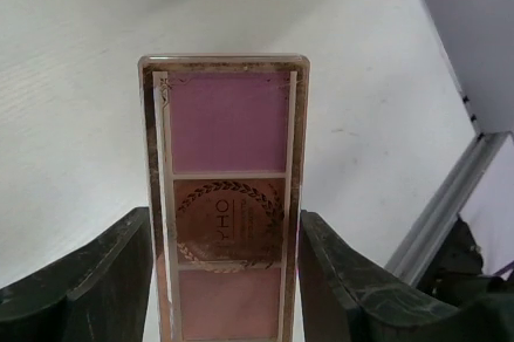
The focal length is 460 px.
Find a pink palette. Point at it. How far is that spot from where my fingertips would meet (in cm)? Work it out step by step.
Where the fingertips would meet: pixel (226, 221), depth ≈ 14.9 cm
Pink palette: pixel (224, 115), depth ≈ 12.7 cm
Forward = object depth - fingertip depth = 12.7 - 14.9 = -2.2 cm
Right of the fingertips ≈ 0.0 cm
Down from the fingertips ≈ -3.2 cm
Distance = √(forward² + right² + down²) = √((-2.2)² + 0.0² + (-3.2)²) = 3.9 cm
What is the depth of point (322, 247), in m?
0.11
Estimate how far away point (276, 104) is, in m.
0.13
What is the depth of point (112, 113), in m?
0.30
